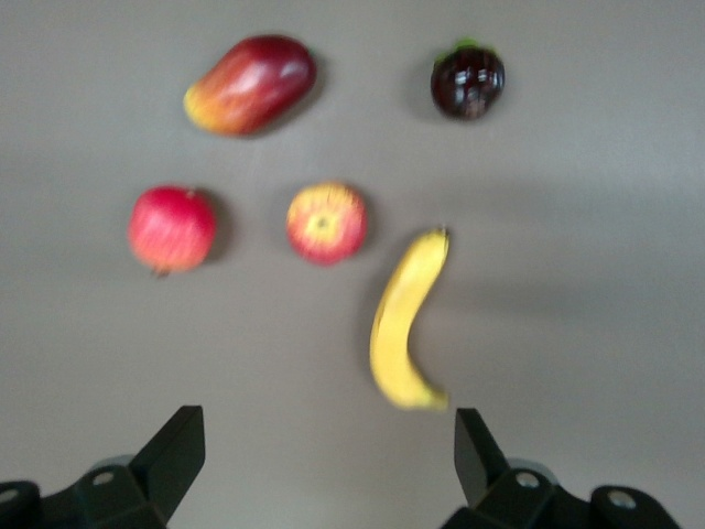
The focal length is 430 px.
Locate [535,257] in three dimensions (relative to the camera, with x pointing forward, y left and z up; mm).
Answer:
(422, -178, 12)

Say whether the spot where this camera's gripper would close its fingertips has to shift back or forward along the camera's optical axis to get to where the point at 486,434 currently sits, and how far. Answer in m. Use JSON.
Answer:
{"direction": "back", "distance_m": 0.035}

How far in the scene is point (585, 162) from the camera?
0.398 meters

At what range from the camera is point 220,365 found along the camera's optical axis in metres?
0.477

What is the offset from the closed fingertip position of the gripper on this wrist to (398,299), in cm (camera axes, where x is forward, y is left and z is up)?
(24.1, -5.0, 3.4)

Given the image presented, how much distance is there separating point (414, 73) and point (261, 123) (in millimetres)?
148

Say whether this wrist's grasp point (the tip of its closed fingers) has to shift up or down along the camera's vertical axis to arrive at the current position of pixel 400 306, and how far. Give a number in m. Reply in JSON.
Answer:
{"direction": "up", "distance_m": 0.026}

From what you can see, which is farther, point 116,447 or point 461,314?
point 116,447

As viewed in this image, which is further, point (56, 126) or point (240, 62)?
point (56, 126)

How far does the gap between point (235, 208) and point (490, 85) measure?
26.4 centimetres

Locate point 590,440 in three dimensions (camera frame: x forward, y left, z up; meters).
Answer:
(0.464, -0.258, -0.187)

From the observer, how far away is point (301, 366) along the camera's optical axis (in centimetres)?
47.0

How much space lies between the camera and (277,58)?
13.73 inches

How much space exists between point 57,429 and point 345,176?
462 mm

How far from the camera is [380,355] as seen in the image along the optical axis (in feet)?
1.380

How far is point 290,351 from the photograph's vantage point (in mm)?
467

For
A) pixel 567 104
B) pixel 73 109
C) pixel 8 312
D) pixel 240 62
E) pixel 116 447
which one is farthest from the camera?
pixel 116 447

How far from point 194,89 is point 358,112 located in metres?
0.148

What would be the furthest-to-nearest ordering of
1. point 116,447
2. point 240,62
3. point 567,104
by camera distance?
point 116,447
point 567,104
point 240,62

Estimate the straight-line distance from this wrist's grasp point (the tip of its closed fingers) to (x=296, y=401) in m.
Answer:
0.333

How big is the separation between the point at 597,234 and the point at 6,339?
2.144ft

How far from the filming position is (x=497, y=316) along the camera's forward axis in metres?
0.440

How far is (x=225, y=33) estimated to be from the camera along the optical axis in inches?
15.58

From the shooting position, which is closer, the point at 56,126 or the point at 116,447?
the point at 56,126

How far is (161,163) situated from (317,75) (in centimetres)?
18.0

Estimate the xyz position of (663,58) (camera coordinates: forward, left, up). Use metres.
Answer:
(0.373, -0.271, 0.185)

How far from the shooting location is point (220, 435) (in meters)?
0.499
